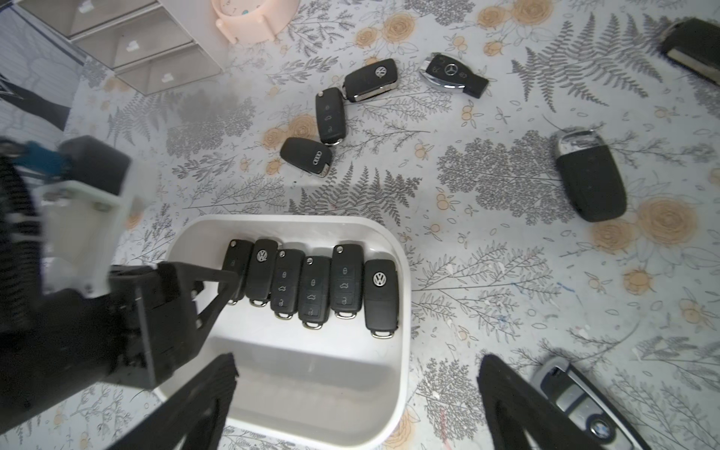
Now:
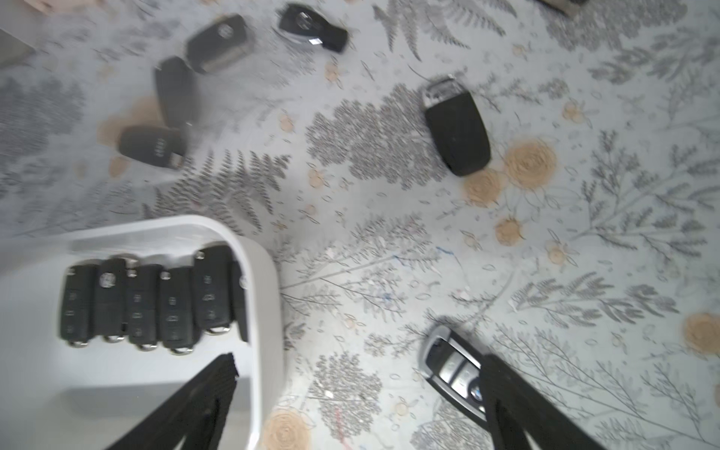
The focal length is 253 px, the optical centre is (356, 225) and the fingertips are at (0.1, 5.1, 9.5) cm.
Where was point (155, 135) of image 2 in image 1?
[314, 147]
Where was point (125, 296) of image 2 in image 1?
[275, 271]
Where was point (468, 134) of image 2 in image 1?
[605, 184]
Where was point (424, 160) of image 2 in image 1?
[551, 201]
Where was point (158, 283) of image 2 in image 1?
[302, 266]
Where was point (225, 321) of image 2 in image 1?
[354, 308]
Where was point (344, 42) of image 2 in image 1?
[482, 89]
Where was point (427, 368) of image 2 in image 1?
[542, 393]
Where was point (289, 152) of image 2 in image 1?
[420, 176]
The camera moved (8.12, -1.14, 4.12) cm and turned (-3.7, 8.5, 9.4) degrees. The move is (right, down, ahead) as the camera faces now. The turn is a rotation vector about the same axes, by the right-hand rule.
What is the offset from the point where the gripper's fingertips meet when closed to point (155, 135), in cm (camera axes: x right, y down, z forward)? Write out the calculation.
In image 1: (314, 147)
Lens distortion: small
Corrected for the turn = (314, 147) rotated by (3.7, -8.5, -9.4) degrees = (258, 137)
Disparity in x = 258 - 155 = 103 px
Pixels from centre = 258 - 356 = -98 px
Depth = (focal length * move right - pixels from centre * move ahead) / disparity = (253 * 8.12 - (-98) * 4.12) / 103 = (2054.36 - (-403.76)) / 103 = 2458.12 / 103 = 23.9 cm
Right of the camera ~ -19.1 cm
Down from the camera ~ -7.9 cm
Offset = (right, down, depth) - fingertips = (-19.1, -7.9, 23.9) - (0.1, 5.1, 9.5) = (-19.2, -13.0, 14.4) cm
Is that point where the fingertips would close? no
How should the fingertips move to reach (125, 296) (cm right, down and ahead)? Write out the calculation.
In image 1: (275, 271)
Lens distortion: small
Corrected for the turn = (275, 271) rotated by (3.7, -8.5, -9.4) degrees = (241, 273)
Disparity in x = 241 - 125 = 116 px
Pixels from centre = 241 - 356 = -115 px
Depth = (focal length * move right - pixels from centre * move ahead) / disparity = (253 * 8.12 - (-115) * 4.12) / 116 = (2054.36 - (-473.8)) / 116 = 2528.16 / 116 = 21.8 cm
Right of the camera ~ -20.0 cm
Down from the camera ~ 5.7 cm
Offset = (right, down, depth) - fingertips = (-20.0, 5.7, 21.8) - (0.1, 5.1, 9.5) = (-20.1, 0.6, 12.3) cm
Is that point where the fingertips would close? no
